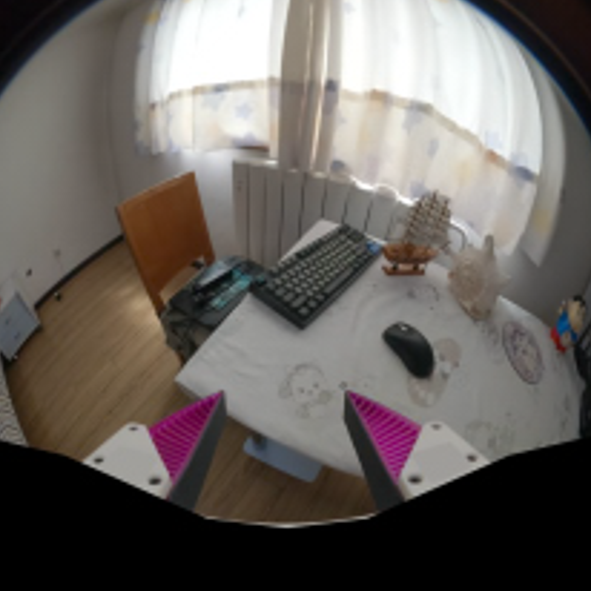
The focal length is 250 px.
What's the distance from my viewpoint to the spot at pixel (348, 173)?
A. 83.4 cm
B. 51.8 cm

A

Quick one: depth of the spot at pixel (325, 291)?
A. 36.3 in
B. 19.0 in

B

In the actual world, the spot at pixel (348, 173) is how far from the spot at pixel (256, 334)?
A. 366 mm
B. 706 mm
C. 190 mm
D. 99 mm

B

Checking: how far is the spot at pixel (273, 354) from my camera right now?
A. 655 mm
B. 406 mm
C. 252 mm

B

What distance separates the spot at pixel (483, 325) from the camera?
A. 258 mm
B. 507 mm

B

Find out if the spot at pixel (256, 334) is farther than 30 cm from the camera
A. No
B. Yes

B

